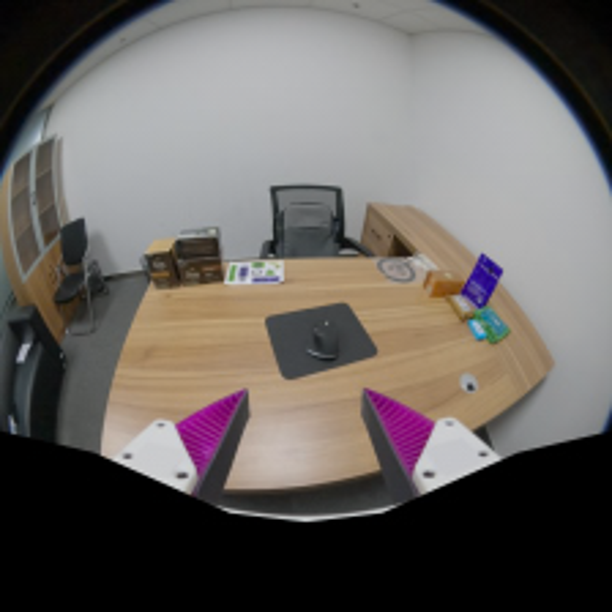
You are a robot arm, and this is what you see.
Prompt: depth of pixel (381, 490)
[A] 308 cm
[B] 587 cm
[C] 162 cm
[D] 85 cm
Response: D

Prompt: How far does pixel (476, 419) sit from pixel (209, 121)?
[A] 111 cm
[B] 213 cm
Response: B

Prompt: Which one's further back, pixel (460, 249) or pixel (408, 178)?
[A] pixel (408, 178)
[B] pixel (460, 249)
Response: A

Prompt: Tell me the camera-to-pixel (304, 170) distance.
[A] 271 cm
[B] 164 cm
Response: B

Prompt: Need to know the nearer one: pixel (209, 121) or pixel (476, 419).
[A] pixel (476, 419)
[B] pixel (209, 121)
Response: A

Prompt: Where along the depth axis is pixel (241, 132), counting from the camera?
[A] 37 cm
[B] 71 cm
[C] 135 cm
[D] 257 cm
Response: C

